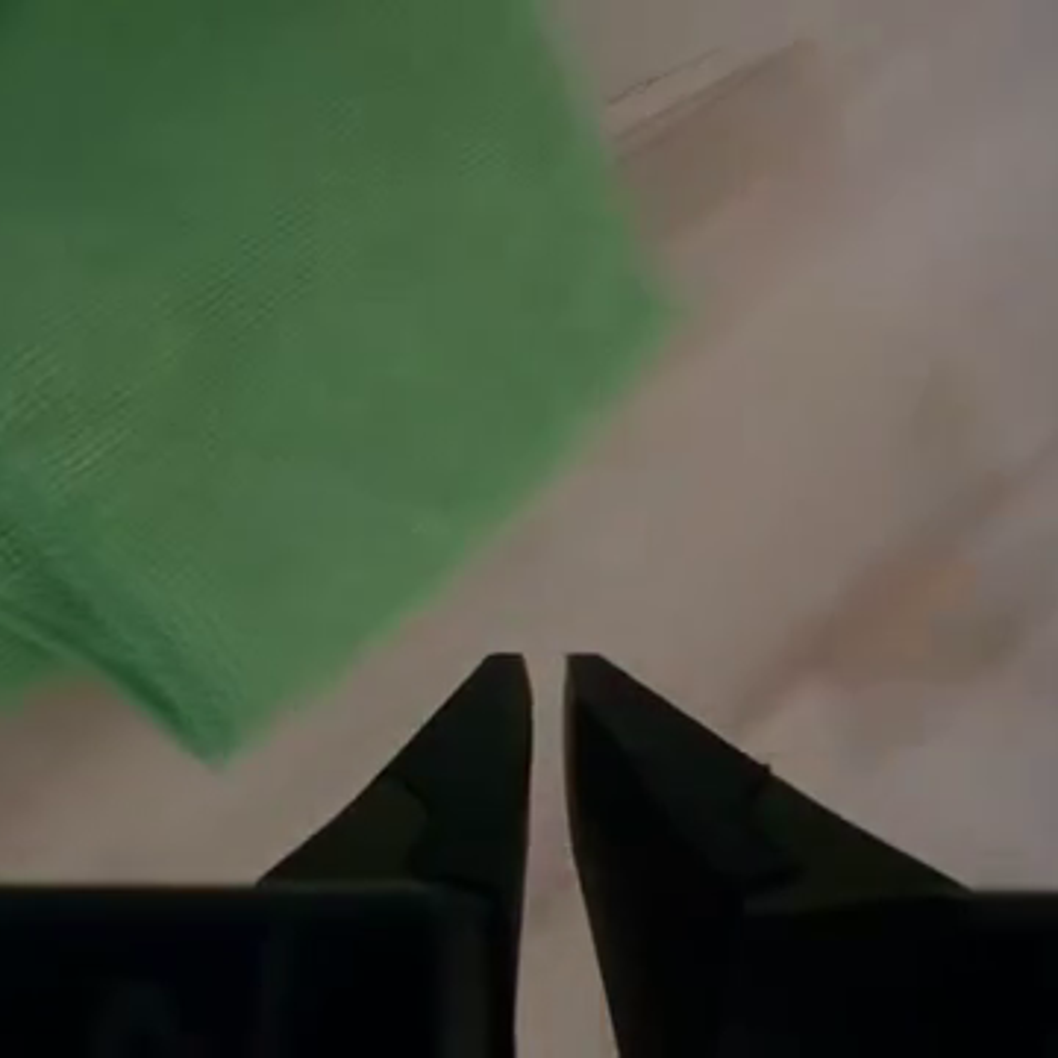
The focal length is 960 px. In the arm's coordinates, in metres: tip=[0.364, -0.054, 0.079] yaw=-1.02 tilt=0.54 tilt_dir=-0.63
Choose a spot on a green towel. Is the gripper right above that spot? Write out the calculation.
Green towel: pixel (83, 318)
Spot straight below the gripper: (314, 584)
Offset right in the image ≈ -0.037 m
Offset up in the image ≈ 0.049 m
Image right, in the arm's axes = (cos(yaw), sin(yaw)) = (cos(-1.02), sin(-1.02)) = (0.523, -0.852)
Image up, in the arm's axes = (-sin(yaw), cos(yaw)) = (0.852, 0.523)
Move = offset right · image right + offset up · image up = -0.037 · (0.523, -0.852) + 0.049 · (0.852, 0.523) = (0.022, 0.057) m
Goal = tip + move = (0.364, -0.054) + (0.022, 0.057) = (0.386, 0.003) m
Length of the move = √(0.022² + 0.057²) = 0.061 m
Lined up (within 0.02 m)? 0.061 ≥ 0.02, so no
